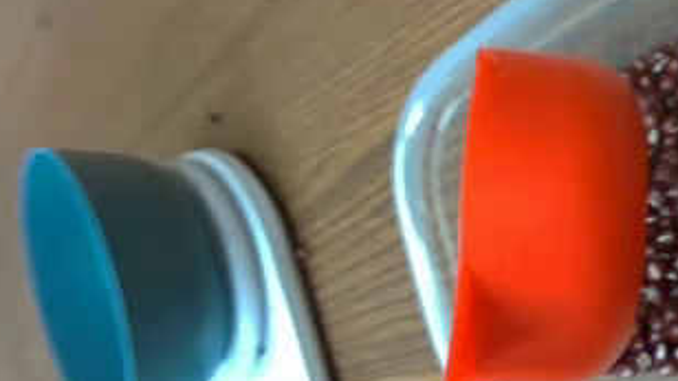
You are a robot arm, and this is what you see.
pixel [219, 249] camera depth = 0.397m
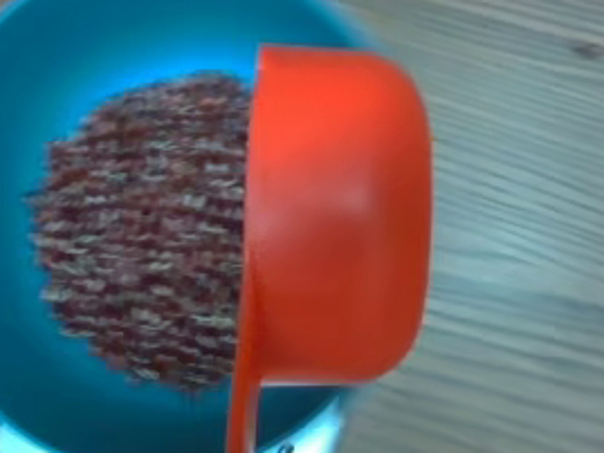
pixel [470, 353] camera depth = 0.311m
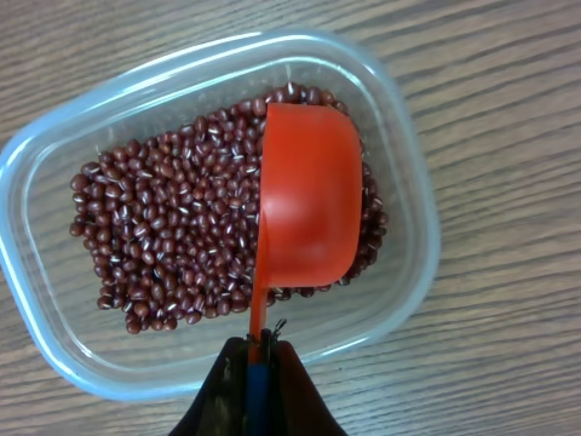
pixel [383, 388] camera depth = 0.227m
